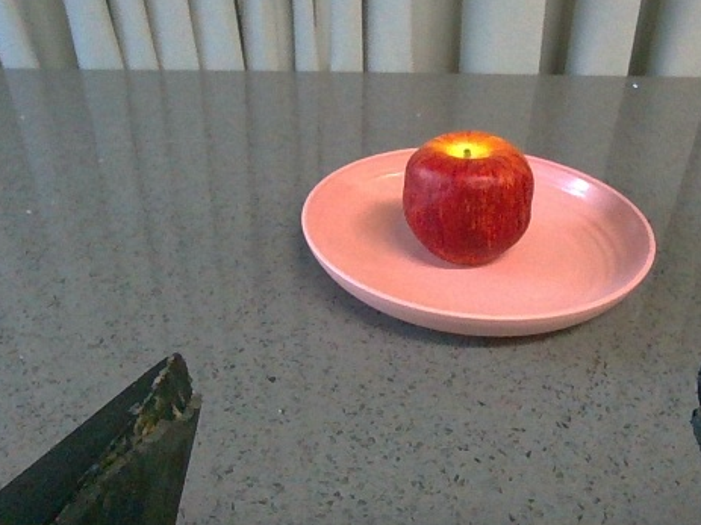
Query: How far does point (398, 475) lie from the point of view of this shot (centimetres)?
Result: 22.5 cm
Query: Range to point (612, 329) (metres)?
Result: 0.296 m
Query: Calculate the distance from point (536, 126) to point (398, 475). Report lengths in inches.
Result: 16.8 in
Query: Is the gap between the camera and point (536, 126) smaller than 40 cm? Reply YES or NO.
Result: NO
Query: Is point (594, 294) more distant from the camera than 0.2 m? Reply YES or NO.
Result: YES
